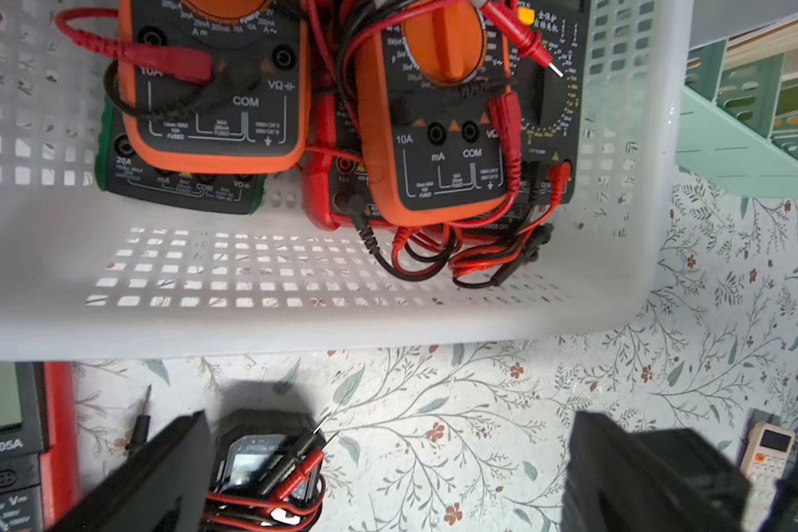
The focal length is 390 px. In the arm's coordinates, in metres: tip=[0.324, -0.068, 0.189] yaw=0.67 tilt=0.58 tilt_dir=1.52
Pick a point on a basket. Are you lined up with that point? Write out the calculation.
Basket: at (252, 330)
Going straight down, the gripper lands at: (317, 339)
Offset right in the image ≈ -0.026 m
Offset up in the image ≈ 0.006 m
Image right, in the arm's axes = (cos(yaw), sin(yaw)) = (cos(0.67), sin(0.67)) = (0.784, 0.621)
Image up, in the arm's axes = (-sin(yaw), cos(yaw)) = (-0.621, 0.784)
Move = offset right × image right + offset up × image up = -0.026 × (0.784, 0.621) + 0.006 × (-0.621, 0.784) = (-0.024, -0.011) m
New position = tip + move = (0.324, -0.068) + (-0.024, -0.011) = (0.300, -0.079) m
Distance to move = √((-0.024)² + (-0.011)²) = 0.026 m
Lined up (within 0.02 m)? 0.026 ≥ 0.02, so no
